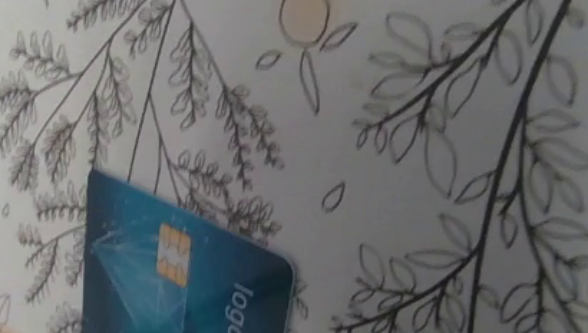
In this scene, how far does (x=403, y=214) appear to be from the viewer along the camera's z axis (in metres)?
0.09

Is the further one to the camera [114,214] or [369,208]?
[114,214]

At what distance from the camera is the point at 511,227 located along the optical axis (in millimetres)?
82

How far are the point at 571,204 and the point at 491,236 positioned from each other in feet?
0.04

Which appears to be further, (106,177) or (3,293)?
(3,293)

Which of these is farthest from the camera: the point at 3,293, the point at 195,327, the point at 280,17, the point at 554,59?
the point at 3,293

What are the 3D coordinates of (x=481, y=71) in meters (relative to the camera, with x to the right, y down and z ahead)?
(0.023, -0.012, 0.081)

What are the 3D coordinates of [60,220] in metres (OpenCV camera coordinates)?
(-0.055, 0.013, 0.139)

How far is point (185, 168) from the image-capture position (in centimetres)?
11.4

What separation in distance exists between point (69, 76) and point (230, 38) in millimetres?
46

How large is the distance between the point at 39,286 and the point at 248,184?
0.254 feet

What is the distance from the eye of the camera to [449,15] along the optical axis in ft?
0.27

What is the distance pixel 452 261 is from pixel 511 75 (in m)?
0.03

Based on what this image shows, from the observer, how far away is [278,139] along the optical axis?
0.10 m

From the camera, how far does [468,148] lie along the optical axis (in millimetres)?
84

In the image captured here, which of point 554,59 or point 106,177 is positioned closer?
point 554,59

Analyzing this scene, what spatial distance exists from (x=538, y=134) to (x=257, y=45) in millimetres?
44

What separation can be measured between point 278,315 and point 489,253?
0.125ft

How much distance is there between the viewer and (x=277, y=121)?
0.328 feet

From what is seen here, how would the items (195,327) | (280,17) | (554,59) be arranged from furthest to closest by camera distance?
1. (195,327)
2. (280,17)
3. (554,59)

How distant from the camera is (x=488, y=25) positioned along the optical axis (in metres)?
0.08

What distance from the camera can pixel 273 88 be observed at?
9.9 centimetres

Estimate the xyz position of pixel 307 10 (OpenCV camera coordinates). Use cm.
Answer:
(0.2, -2.3, 9.3)
